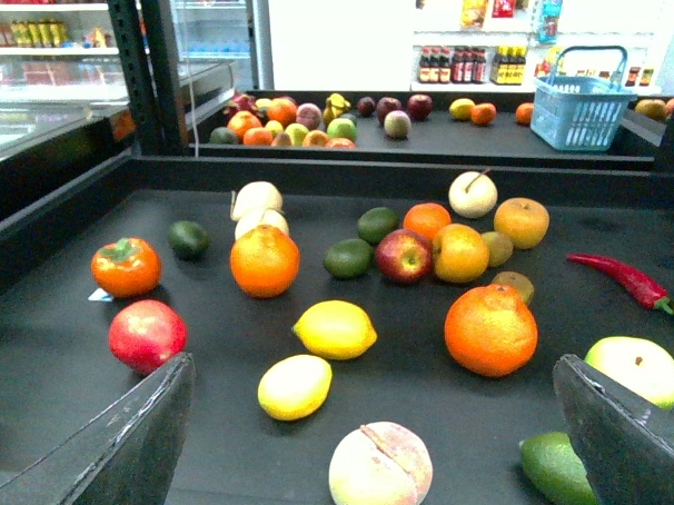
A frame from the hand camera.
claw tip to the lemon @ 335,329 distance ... 41.1 cm.
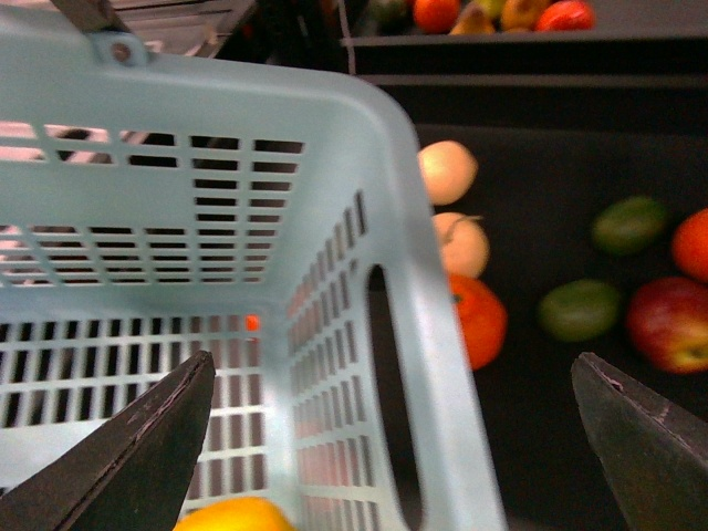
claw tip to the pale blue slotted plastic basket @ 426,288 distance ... 7.3 cm.
